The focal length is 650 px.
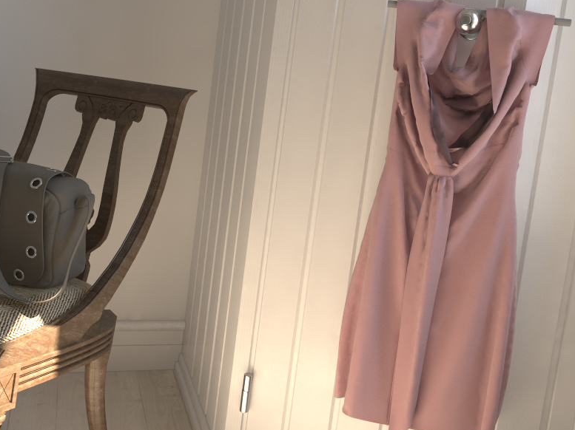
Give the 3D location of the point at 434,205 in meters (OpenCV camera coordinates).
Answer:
(0.27, -0.02, 1.20)

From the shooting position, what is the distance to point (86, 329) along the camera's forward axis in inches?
49.9

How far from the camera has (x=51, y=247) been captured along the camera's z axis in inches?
48.9

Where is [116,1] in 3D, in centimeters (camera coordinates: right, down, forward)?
(-49, -61, 184)

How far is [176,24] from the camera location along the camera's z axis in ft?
6.23

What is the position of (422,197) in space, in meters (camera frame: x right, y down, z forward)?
(0.26, -0.03, 1.24)

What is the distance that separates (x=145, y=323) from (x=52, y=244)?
0.86m

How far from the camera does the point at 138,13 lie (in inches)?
73.3

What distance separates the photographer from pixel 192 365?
1955 millimetres

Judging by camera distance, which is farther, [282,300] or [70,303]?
[282,300]

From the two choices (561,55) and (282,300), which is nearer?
(561,55)

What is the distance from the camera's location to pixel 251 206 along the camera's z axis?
1455 millimetres

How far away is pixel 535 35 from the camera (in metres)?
1.13

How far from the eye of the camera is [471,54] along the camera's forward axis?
3.87ft

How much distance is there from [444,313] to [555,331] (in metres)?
0.25

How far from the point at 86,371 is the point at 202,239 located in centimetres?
59

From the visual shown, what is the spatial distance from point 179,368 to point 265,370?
2.18 ft

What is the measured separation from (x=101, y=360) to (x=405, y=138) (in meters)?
0.79

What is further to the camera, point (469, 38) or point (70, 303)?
point (70, 303)

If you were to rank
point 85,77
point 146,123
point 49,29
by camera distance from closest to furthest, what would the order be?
point 85,77 < point 49,29 < point 146,123

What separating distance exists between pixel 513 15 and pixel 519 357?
0.67m

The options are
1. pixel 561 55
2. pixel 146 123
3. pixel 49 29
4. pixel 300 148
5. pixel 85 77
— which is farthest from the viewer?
pixel 146 123

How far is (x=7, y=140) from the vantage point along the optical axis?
1.84 meters
